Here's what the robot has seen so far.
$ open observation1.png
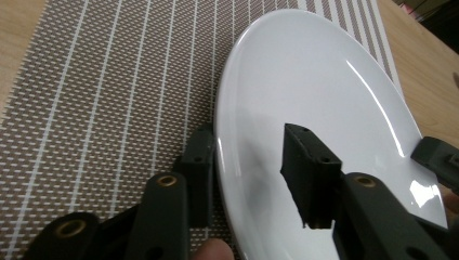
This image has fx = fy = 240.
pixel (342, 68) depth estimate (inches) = 7.3
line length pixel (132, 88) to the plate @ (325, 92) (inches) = 5.1
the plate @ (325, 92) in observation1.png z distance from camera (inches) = 6.7
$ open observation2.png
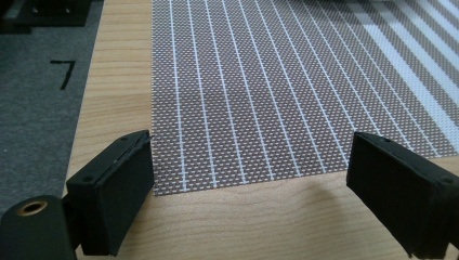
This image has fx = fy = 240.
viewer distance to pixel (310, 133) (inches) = 4.7
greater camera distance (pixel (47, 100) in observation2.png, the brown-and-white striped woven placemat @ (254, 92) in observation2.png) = pixel (47, 100) in observation2.png
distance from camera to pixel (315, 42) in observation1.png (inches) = 6.6
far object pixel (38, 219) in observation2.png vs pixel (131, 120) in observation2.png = pixel (131, 120) in observation2.png
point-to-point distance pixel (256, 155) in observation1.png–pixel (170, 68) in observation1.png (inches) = 2.3
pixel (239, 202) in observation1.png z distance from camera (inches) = 3.1
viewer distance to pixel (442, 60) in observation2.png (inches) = 6.4
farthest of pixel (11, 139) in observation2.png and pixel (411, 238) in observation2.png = pixel (11, 139) in observation2.png
